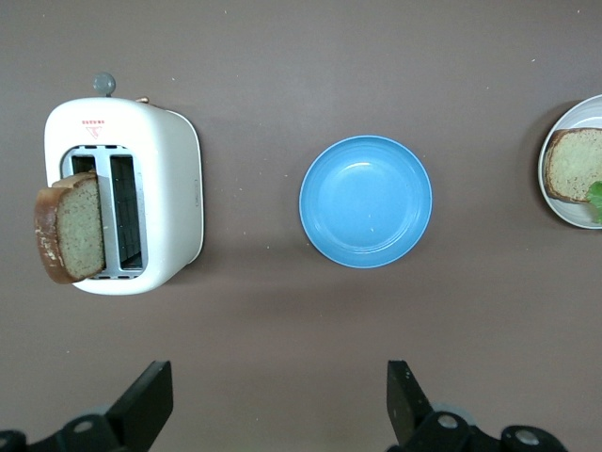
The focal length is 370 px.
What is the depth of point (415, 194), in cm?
55.2
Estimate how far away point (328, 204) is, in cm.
55.5
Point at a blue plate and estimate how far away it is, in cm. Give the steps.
Position in the image: (367, 195)
Opposite edges: (299, 201), (431, 201)
Span in the image = 431 − 299 = 132 px
Real span ≈ 19.7 cm
Depth = focal length × real span ÷ span in the image = 370 × 19.7 ÷ 132 = 55.2 cm
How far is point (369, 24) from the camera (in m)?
0.52
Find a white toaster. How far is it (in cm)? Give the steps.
Position in the image: (141, 146)
Opposite edges: (119, 99), (130, 294)
Span in the image = √((130 − 119)² + (294 − 99)²) = 195 px
Real span ≈ 21.6 cm
Depth = focal length × real span ÷ span in the image = 370 × 21.6 ÷ 195 = 41.0 cm
